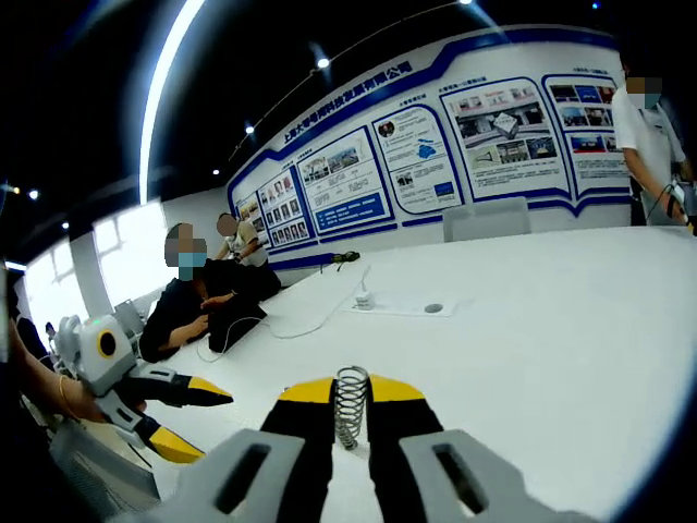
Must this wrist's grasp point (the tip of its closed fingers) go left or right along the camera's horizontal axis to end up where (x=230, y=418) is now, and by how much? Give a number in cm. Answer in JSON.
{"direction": "left", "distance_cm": 20.0}

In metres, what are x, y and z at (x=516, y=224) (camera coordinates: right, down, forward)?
(0.693, -0.188, 0.774)

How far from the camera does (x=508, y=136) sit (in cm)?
134.7

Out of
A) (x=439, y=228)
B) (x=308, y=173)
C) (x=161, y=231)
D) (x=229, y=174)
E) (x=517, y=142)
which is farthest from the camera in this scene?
(x=229, y=174)

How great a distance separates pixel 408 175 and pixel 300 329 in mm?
1968

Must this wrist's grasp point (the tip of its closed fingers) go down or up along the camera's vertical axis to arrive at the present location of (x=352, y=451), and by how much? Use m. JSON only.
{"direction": "down", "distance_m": 0.139}

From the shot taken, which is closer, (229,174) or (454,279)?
(454,279)

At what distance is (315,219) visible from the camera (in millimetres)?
3022

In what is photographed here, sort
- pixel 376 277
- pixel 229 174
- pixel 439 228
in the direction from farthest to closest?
pixel 229 174
pixel 439 228
pixel 376 277

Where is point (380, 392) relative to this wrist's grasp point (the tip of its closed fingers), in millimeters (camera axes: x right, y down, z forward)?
(8, -9, -38)

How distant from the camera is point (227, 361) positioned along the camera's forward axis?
0.466 meters

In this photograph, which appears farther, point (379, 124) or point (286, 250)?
point (286, 250)

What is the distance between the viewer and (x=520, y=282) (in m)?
0.424

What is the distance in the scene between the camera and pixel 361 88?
6.239 feet

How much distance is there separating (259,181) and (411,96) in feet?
9.057

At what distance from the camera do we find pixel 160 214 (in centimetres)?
327.2

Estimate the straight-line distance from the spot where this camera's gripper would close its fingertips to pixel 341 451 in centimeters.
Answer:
16.0

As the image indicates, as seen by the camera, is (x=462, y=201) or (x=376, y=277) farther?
(x=462, y=201)

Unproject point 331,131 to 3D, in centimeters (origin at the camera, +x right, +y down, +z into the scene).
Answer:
(-24.5, -162.1, 233.2)

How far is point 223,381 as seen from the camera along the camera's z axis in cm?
38.0

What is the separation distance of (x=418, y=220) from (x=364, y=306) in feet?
6.109

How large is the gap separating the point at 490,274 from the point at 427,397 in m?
0.412

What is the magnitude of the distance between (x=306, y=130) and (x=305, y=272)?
2.150 m

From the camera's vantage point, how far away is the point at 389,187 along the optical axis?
2.235 m

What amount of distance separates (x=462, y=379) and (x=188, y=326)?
80.5 centimetres

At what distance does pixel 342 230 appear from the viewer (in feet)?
9.262

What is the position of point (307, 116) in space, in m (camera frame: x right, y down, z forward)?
(-0.575, -1.970, 2.425)
